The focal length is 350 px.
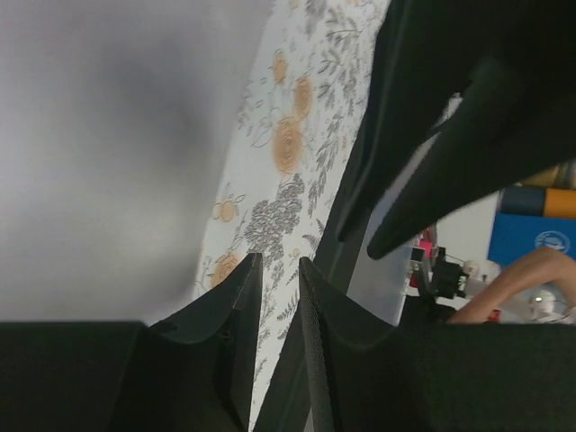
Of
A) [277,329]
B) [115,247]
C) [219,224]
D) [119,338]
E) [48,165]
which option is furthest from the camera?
[277,329]

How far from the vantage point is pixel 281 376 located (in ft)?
1.035

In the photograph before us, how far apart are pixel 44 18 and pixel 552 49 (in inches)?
5.61

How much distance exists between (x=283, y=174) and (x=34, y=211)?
0.168 m

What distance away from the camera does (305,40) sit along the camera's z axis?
259 mm

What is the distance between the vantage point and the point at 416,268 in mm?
829

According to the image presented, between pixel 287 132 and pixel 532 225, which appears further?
pixel 532 225

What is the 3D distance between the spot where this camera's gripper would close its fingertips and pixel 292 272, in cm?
15.4

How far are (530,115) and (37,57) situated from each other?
142 millimetres

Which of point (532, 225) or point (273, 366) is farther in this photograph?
point (532, 225)

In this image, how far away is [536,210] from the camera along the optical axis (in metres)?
2.137

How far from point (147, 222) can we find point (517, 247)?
2399 millimetres

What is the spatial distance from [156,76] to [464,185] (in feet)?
0.441

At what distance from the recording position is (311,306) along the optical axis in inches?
3.63

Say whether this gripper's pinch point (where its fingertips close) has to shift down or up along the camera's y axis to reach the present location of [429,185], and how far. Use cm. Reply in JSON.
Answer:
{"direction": "up", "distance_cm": 2.7}

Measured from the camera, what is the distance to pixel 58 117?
125 millimetres

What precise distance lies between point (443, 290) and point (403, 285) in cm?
31.7

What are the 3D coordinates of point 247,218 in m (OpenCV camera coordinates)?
(-0.022, -0.001, 0.234)

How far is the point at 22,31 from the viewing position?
0.111m

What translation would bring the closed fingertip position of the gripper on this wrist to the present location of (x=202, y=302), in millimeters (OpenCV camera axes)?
(-19, 4, -58)

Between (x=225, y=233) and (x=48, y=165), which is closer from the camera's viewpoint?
(x=48, y=165)

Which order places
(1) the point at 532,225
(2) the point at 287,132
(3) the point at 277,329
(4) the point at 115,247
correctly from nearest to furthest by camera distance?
(4) the point at 115,247, (2) the point at 287,132, (3) the point at 277,329, (1) the point at 532,225

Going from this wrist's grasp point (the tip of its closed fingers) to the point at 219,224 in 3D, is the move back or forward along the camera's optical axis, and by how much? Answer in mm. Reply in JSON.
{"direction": "forward", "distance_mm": 60}

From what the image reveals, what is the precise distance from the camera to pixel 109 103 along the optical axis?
0.140m

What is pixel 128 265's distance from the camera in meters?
0.160

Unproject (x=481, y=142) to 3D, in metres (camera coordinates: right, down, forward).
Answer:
(0.044, -0.017, 0.077)

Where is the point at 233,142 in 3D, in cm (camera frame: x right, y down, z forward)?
(-2.8, -4.5, 20.8)
